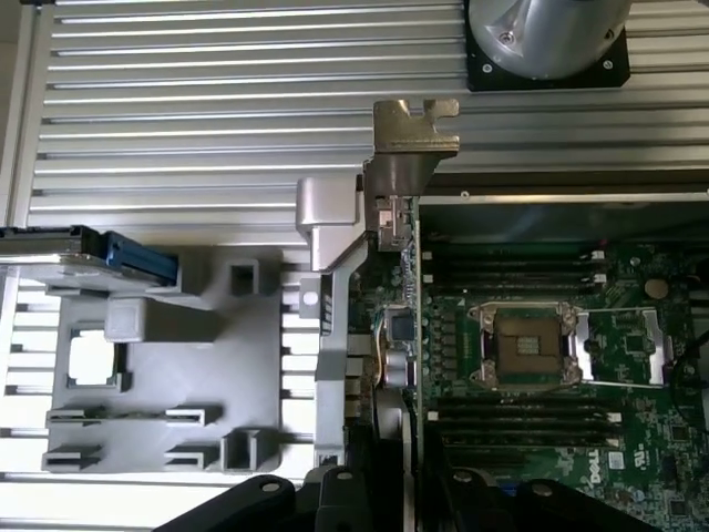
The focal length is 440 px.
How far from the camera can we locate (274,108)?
456 millimetres

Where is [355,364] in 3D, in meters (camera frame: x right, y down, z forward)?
(0.001, 0.077, 0.360)

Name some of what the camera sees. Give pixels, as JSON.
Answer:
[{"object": "gpu", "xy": [412, 143]}]

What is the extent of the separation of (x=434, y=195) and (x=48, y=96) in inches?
18.47

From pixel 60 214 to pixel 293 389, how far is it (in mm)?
305

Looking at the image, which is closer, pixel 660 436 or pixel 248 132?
pixel 660 436

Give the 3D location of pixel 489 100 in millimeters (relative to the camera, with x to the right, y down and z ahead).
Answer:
(139, -175, 444)

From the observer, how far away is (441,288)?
39.0cm

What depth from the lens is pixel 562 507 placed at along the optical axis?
9.0 cm

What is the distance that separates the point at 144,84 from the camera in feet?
1.554

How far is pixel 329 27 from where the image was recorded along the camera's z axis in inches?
18.52

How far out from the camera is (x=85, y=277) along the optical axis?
1.105 feet

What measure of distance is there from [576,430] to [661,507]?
0.295 ft

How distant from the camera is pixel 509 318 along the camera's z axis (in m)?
0.383

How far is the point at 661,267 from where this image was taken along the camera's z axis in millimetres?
384

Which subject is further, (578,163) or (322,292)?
(578,163)

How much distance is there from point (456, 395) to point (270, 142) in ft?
1.005

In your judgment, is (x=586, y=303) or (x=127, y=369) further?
(x=127, y=369)
